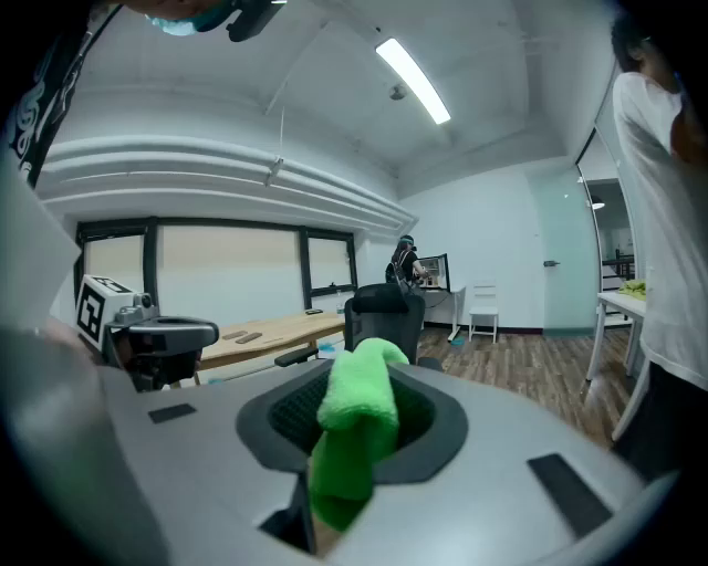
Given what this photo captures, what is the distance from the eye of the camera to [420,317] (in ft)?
2.960

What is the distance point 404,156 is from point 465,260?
2275 mm

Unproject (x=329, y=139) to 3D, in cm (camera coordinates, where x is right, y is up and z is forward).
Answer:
(-38.3, 205.5, 201.3)

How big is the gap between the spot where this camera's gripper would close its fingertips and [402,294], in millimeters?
878

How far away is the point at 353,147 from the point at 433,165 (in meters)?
1.512

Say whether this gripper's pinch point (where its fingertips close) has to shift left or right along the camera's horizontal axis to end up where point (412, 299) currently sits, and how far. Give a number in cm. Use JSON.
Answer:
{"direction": "right", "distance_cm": 34.8}

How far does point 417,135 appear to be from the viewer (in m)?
2.182

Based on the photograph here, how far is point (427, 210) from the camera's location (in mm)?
2817

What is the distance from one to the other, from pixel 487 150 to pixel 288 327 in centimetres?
370.4

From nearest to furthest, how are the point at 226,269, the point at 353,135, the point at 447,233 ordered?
the point at 226,269, the point at 353,135, the point at 447,233

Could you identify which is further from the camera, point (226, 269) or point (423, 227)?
point (423, 227)

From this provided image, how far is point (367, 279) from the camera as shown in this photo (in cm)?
265.0

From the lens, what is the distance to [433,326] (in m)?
2.888

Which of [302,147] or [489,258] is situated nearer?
[302,147]

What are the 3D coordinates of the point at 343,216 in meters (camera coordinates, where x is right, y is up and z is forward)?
(-0.161, 0.875, 2.203)

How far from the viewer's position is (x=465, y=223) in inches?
93.79

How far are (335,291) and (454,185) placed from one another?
2695 millimetres

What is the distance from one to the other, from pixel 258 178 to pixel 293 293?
134.3cm

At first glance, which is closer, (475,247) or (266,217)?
(266,217)

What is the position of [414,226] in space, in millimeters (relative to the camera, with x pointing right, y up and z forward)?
(1137, 1037, 3038)

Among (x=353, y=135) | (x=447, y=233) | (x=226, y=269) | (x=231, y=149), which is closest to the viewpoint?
(x=231, y=149)

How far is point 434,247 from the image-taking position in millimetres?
2802

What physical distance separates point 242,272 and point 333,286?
125.0 centimetres

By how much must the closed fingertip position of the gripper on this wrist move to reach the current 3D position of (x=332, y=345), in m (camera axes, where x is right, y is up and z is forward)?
(-0.321, -0.892, 2.187)

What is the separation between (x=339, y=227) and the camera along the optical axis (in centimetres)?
233.7

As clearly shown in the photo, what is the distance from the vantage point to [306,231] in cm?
212.2

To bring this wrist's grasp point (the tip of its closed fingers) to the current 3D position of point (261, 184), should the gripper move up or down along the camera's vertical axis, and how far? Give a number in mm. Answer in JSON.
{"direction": "up", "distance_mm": 915}
